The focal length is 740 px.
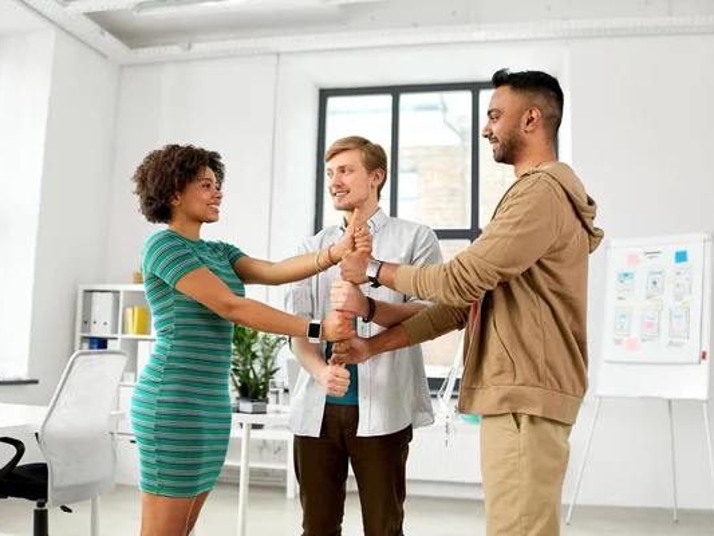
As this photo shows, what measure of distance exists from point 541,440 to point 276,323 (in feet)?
2.43

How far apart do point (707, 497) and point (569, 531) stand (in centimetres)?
140

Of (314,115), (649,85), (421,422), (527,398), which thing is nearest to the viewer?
(527,398)

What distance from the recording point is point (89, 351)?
3124 mm

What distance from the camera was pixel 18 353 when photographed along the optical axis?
5.54 meters

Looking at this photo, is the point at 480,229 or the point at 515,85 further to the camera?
the point at 480,229

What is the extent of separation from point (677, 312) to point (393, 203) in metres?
2.73

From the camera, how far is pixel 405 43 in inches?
236

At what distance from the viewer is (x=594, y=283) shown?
5.59 m

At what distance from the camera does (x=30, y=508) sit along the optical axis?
4.74 meters

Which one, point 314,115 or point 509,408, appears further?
point 314,115

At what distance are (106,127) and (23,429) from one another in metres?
4.05

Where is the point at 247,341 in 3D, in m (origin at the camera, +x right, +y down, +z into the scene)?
(-0.71, 0.47, 4.80)

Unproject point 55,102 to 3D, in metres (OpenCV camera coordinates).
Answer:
(-2.35, -1.29, 5.78)

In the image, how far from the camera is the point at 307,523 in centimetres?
217

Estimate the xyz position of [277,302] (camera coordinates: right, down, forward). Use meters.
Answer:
(-0.64, 0.28, 6.04)

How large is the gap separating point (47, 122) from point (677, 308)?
186 inches

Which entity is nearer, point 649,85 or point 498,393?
point 498,393

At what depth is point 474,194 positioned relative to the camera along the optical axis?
6.50 metres

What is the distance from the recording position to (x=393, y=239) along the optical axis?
7.55 feet

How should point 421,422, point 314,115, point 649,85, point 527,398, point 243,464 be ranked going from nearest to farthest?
point 527,398
point 421,422
point 243,464
point 649,85
point 314,115

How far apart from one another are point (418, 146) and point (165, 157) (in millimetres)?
4909

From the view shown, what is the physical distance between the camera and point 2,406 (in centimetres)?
374
